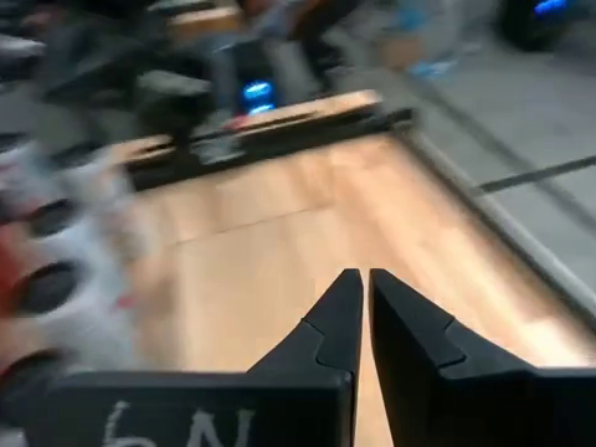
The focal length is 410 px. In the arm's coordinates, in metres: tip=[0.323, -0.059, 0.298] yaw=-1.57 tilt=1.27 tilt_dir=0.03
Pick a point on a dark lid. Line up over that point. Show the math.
Dark lid: at (46, 287)
Where the gripper would land: below the image
Error right in the image ≈ -0.250 m
Error up in the image ≈ 0.142 m
Image right, in the arm's axes = (cos(yaw), sin(yaw)) = (cos(-1.57), sin(-1.57)) = (0.001, -1.000)
Image up, in the arm's axes = (-sin(yaw), cos(yaw)) = (1.000, 0.001)
Move = error right * image right + error up * image up = -0.250 * (0.001, -1.000) + 0.142 * (1.000, 0.001) = (0.142, 0.250) m
New position = tip + move = (0.323, -0.059) + (0.142, 0.250) = (0.465, 0.191) m
Length of the move = sqrt(0.142^2 + 0.250^2) = 0.288 m
Lined up already (within 0.02 m)? 0.288 >= 0.02, so no
